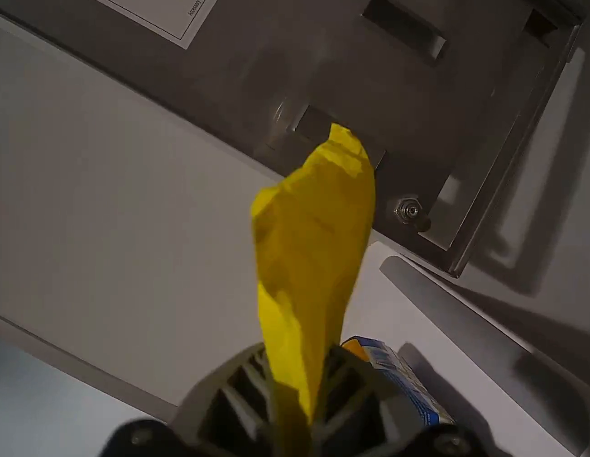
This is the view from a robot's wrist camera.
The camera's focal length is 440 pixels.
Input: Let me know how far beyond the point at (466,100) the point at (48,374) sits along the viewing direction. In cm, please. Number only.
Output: 180.4
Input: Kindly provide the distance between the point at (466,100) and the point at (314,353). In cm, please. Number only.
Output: 36.9
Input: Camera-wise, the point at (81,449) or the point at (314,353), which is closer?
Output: point at (314,353)
